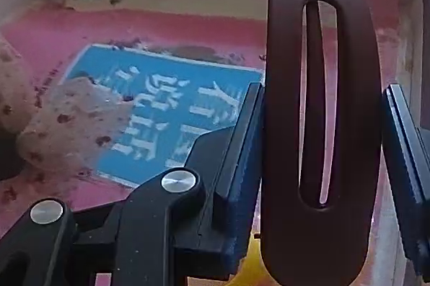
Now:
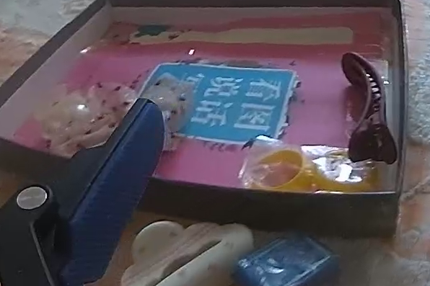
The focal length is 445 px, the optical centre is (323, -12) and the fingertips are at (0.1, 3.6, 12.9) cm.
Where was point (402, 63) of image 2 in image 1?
[428, 69]
